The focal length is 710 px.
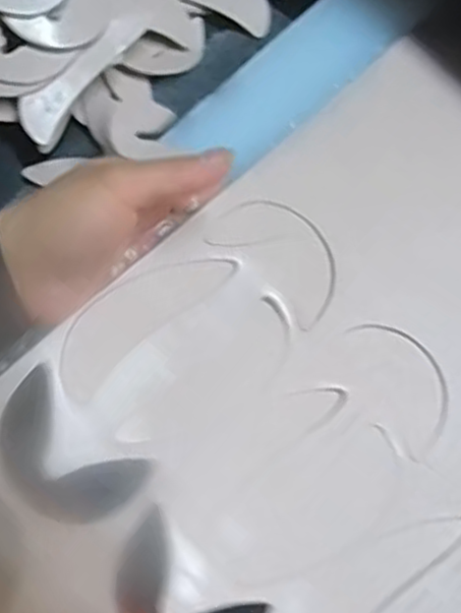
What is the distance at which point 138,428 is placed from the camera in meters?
0.302

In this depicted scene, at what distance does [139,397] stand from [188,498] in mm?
48

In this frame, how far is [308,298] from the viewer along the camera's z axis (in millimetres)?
352

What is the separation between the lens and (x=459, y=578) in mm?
330

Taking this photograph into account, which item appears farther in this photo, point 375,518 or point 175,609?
point 375,518

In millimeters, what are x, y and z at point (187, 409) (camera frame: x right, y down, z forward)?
(-20, 46, 313)

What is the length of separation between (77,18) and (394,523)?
12.11 inches

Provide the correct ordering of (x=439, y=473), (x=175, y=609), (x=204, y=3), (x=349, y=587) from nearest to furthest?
1. (x=175, y=609)
2. (x=349, y=587)
3. (x=439, y=473)
4. (x=204, y=3)

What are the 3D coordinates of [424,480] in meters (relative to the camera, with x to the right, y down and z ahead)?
(0.088, 0.081, 0.339)

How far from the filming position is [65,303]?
0.293 metres

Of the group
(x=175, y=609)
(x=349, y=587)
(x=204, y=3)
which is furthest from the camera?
(x=204, y=3)

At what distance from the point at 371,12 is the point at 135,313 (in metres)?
0.231

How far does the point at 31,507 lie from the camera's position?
279 mm

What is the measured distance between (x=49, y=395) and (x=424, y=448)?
0.589ft

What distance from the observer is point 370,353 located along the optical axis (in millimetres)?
353

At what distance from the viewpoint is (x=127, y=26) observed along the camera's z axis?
1.310ft

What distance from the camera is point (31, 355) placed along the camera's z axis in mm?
288

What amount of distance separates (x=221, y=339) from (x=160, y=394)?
4.1cm

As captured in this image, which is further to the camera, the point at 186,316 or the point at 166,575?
the point at 186,316

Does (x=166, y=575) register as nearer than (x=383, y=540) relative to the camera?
Yes

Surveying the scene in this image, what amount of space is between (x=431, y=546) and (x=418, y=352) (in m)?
0.092

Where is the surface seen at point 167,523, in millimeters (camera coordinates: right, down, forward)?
(-27, 91, 289)

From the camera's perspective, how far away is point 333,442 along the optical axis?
1.090ft
